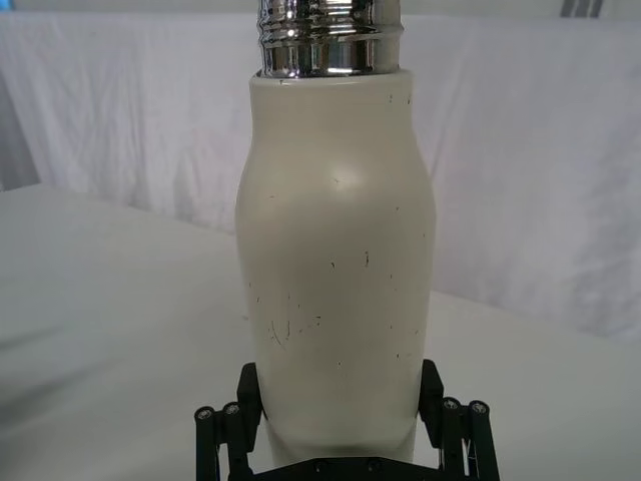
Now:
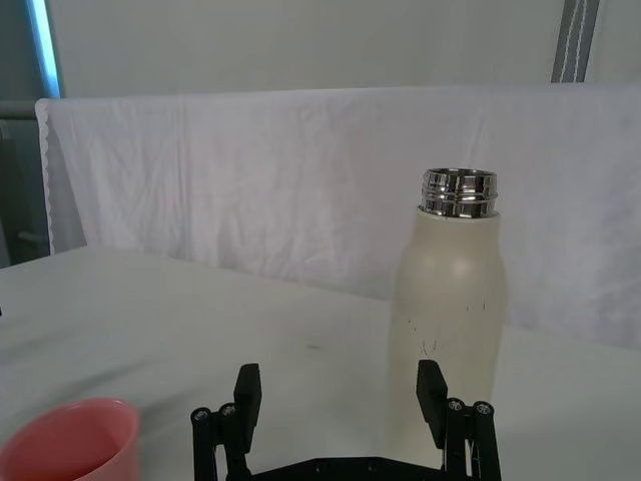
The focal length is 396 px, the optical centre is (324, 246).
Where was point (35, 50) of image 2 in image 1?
out of view
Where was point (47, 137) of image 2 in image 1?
out of view
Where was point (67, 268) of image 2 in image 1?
[8, 209]
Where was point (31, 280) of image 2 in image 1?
out of view
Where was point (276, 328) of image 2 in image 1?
[218, 290]
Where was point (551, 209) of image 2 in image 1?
[537, 173]
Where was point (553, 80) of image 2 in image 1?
[562, 15]
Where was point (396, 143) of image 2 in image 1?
hidden
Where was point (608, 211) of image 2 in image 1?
[602, 180]
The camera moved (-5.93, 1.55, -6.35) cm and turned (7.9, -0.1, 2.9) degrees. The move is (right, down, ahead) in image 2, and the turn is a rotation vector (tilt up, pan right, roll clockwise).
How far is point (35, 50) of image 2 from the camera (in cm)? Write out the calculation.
In image 1: out of view, so can't triangulate
Depth ≈ 102.6 cm
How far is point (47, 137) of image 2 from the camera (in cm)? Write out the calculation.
In image 1: out of view, so can't triangulate
Depth ≈ 86.9 cm
